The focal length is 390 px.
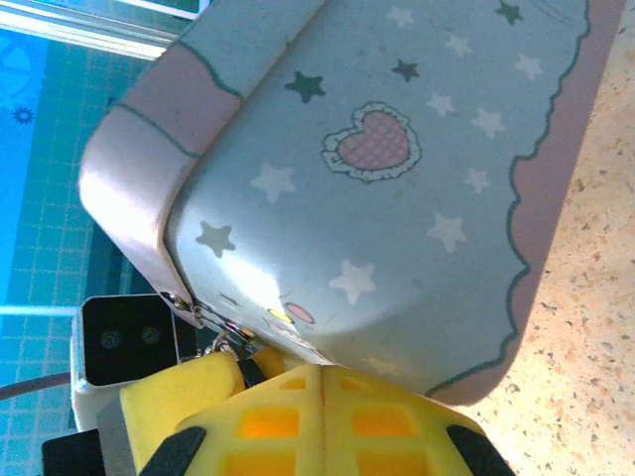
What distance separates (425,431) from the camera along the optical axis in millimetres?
62

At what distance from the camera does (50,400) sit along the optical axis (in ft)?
2.004

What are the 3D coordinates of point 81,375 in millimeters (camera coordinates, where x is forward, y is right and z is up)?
(169, -105, -59)

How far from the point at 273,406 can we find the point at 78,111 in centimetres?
79.2

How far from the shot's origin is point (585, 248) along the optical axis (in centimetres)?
12.6

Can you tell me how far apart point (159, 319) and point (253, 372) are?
0.095m

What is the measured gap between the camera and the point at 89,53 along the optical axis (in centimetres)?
70.8

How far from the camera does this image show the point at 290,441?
2.38 inches

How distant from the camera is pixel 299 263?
0.070m

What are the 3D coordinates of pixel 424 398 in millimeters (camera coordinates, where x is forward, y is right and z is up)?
(73, 20, -29)

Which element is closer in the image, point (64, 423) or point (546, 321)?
point (546, 321)

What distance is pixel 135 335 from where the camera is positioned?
0.186m

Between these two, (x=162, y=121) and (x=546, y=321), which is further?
(x=546, y=321)

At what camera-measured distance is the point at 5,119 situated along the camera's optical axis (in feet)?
2.139

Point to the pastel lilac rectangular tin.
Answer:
(397, 198)

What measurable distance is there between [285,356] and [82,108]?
756 mm

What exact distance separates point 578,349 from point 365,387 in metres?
0.089

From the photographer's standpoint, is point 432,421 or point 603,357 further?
point 603,357
